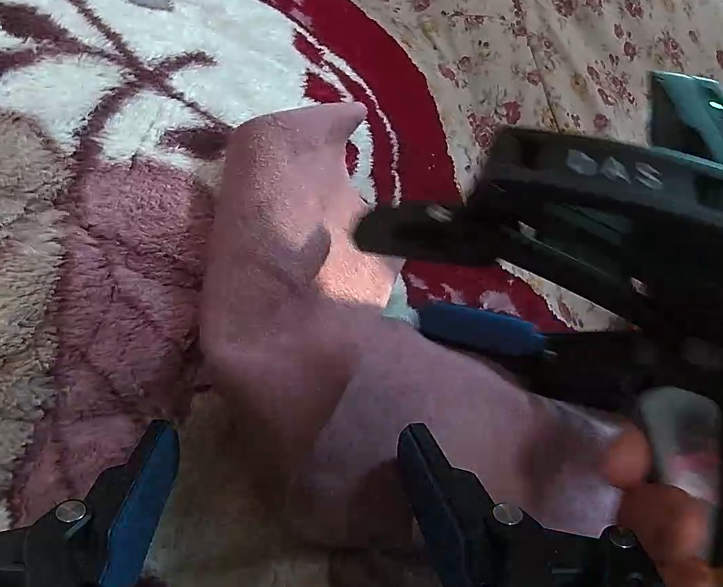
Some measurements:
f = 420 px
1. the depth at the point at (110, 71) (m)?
0.098m.
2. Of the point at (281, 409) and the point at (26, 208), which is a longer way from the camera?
The point at (281, 409).
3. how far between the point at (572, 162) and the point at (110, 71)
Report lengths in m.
0.134m.
